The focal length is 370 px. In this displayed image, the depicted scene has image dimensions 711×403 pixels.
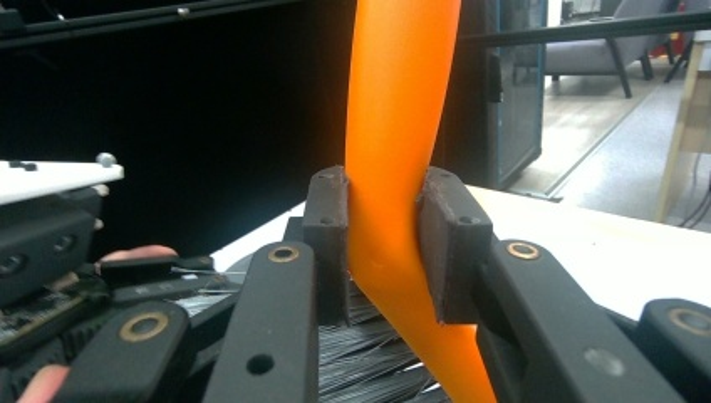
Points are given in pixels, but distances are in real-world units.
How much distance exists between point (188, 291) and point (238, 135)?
3.583 ft

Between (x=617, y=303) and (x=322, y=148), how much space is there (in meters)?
1.22

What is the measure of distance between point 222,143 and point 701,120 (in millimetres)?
1528

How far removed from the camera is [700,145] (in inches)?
46.11

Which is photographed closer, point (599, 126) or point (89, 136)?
point (89, 136)

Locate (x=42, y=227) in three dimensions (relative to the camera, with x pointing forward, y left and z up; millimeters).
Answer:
(145, 125, -11)

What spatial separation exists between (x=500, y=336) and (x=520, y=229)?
406 mm

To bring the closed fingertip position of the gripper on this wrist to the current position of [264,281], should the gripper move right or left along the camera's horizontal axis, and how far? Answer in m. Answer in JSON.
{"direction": "left", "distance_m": 0.024}

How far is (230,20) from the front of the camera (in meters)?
1.09

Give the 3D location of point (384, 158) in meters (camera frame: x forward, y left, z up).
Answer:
(0.090, -0.007, 0.010)

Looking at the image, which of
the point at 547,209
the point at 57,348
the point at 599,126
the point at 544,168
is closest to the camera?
the point at 57,348

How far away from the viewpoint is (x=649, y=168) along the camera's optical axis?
6.077ft

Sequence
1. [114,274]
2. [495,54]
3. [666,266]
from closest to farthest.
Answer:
1. [114,274]
2. [666,266]
3. [495,54]

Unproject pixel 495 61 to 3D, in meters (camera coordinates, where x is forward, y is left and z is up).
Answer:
(1.407, -0.545, 0.542)

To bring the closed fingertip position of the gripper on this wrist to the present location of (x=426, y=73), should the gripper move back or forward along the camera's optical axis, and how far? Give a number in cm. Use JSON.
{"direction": "back", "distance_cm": 2.9}

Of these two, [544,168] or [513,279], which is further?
[544,168]

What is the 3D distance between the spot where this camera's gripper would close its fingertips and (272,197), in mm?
1271

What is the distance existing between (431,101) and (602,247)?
392 mm

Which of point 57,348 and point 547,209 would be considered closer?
point 57,348

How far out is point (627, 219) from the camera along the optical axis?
1.443ft

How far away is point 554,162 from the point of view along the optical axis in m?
2.10

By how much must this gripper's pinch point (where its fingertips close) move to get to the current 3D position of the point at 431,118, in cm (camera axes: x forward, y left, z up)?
(-2.4, -1.0, 2.7)

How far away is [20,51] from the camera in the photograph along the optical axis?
2.702 feet

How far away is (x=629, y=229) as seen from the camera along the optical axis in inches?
16.58

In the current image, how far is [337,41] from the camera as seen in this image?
1.36 meters

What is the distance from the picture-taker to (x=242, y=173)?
4.055 ft

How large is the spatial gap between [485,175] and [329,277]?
1646mm
